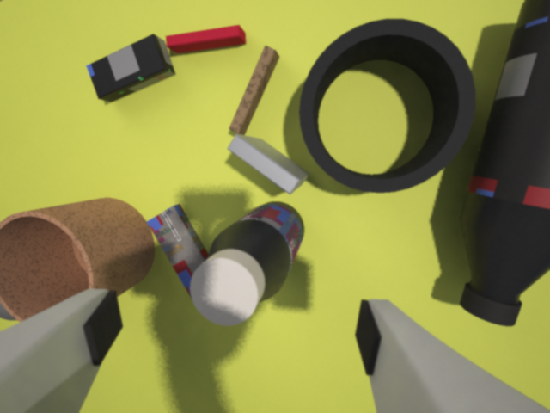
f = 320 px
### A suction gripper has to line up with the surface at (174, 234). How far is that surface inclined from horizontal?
0 degrees.

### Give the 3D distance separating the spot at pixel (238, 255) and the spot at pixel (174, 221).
13 cm.

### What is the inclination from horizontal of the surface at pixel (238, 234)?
69 degrees.

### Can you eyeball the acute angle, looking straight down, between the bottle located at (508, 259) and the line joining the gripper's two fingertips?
82 degrees.

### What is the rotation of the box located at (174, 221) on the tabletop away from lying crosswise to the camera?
60 degrees.

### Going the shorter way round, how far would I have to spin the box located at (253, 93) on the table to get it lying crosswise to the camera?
64 degrees.

